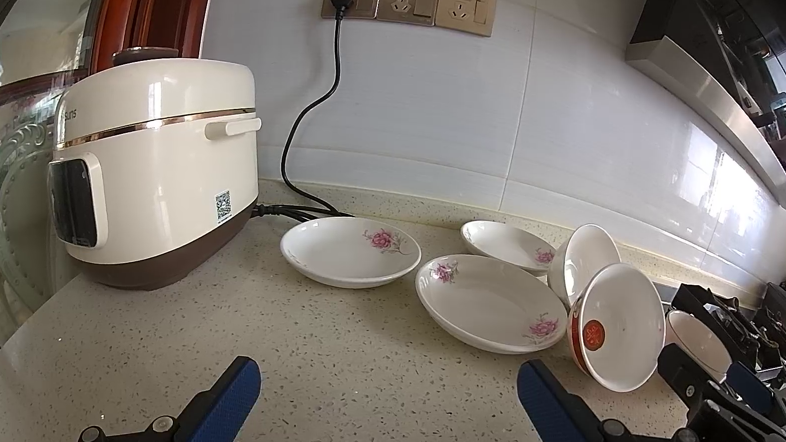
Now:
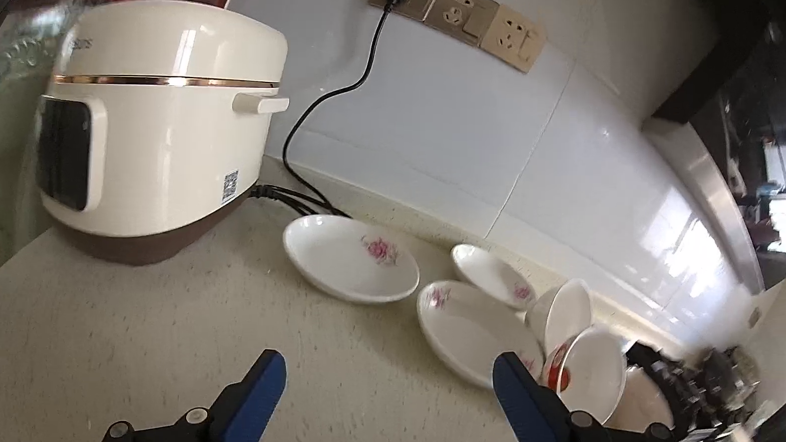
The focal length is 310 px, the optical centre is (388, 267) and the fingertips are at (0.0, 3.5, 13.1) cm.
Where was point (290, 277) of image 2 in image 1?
[291, 278]
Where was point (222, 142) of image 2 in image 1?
[205, 167]
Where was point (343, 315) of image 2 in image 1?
[343, 303]
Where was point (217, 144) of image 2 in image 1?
[200, 170]
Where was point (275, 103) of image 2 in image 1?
[243, 124]
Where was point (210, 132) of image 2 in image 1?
[190, 160]
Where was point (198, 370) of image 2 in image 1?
[203, 369]
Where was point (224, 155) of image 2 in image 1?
[211, 179]
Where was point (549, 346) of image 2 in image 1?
[572, 300]
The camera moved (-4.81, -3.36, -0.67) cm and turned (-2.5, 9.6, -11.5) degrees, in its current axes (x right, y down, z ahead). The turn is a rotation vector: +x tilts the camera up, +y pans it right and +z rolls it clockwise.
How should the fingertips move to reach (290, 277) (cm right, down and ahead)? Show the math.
Match in image 1: (291, 278)
Lens distortion: small
Without the rotation = (291, 278) rotated by (2.5, -9.6, 11.5) degrees = (232, 238)
Parallax in x = 232 - 290 = -58 px
Pixels from centre = 232 - 388 = -156 px
Depth = (focal length · move right - pixels from centre · move ahead) / parallax = (310 · (-4.81) - (-156) · (-0.67)) / (-58) = (-1491.1 - 104.52) / (-58) = -1595.62 / (-58) = 27.5 cm
Right of the camera ≈ -9.1 cm
Down from the camera ≈ 0.9 cm
From the fingertips = (right, down, depth) - fingertips = (-9.1, 0.9, 27.5) - (0.0, 3.5, 13.1) = (-9.1, -2.6, 14.4) cm
Between the fingers? no
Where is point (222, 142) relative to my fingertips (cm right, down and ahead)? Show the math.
Match in image 1: (205, 167)
Lens distortion: too large to triangulate
Depth by eye ≈ 18.9 cm
Right of the camera ≈ -12.1 cm
Down from the camera ≈ -9.2 cm
From the fingertips = (right, down, depth) - fingertips = (-12.1, -9.2, 18.9) - (0.0, 3.5, 13.1) = (-12.1, -12.7, 5.8) cm
Between the fingers? no
